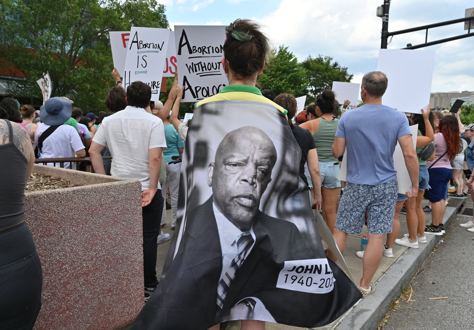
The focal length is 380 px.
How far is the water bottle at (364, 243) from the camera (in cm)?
486.7
